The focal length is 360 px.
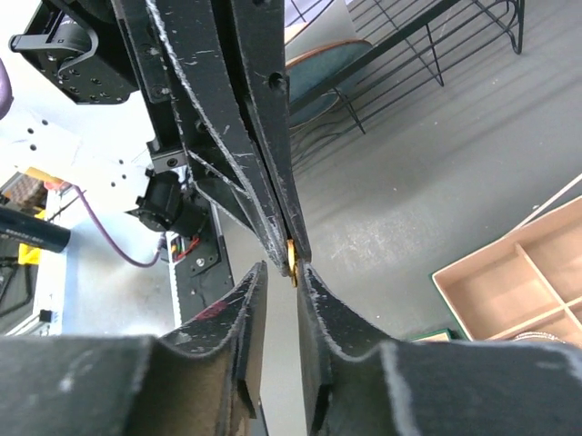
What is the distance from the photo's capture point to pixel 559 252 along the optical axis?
1.151 ft

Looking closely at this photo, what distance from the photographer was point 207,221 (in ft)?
2.110

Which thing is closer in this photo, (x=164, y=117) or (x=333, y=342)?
(x=333, y=342)

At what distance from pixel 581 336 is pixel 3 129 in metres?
0.627

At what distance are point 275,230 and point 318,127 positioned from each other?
1.552 ft

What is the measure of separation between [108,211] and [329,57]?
2.293 ft

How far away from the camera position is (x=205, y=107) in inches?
5.40

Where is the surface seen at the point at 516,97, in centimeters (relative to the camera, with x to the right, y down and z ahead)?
(27.9, -15.3, 43.7)

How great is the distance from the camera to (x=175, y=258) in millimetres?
661

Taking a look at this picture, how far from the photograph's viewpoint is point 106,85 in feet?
0.799

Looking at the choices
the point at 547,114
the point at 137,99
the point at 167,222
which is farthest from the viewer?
the point at 137,99

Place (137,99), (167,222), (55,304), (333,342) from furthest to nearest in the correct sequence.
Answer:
(55,304)
(137,99)
(167,222)
(333,342)

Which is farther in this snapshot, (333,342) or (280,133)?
(280,133)

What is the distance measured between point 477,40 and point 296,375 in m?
0.521

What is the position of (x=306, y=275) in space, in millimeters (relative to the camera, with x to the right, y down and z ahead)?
(6, 19, 123)

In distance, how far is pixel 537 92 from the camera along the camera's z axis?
0.426m

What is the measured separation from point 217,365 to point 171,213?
55.4 cm

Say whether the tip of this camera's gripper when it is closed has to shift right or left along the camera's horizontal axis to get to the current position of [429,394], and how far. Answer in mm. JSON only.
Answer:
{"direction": "right", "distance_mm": 16}

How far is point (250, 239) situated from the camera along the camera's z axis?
586mm

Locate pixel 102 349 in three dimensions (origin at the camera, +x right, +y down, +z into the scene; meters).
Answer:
(-0.018, 0.012, 0.033)

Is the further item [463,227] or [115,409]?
[463,227]

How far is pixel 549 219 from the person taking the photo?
1.069ft

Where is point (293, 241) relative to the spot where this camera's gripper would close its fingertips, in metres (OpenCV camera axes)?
(0.005, -0.011, 0.007)

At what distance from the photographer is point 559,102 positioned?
40.8 centimetres

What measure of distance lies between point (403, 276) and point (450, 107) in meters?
0.240

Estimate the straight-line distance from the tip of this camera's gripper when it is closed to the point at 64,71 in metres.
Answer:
0.211

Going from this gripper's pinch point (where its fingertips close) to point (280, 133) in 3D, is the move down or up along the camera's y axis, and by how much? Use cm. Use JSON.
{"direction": "up", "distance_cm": 5.8}
